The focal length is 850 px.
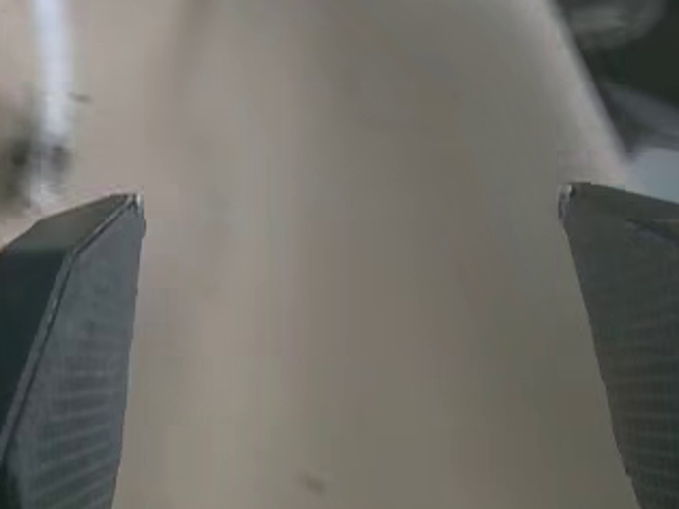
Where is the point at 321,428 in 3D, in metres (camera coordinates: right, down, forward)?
(-0.003, 0.025, 0.128)

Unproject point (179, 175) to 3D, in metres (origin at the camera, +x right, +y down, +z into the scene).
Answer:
(-0.028, -0.014, 0.148)

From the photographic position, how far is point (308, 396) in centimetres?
13.0

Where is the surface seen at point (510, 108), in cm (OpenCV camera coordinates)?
(4.1, -3.6, 20.7)

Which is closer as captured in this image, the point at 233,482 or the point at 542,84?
the point at 233,482

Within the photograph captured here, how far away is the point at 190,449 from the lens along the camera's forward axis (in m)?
0.117

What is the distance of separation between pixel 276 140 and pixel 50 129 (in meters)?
0.044

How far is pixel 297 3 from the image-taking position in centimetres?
19.9

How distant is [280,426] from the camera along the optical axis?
12.5cm

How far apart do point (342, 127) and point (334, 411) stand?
0.068m

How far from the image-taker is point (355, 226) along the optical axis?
6.22 inches

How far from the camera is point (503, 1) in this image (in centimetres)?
24.4

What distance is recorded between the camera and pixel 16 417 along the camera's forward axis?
6.1 cm

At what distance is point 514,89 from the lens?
0.214m

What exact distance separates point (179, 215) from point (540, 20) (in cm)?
14.7

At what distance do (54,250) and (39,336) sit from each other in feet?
0.038

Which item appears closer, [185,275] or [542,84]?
[185,275]

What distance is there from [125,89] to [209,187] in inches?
1.05

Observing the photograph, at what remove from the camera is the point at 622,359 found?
0.298 feet
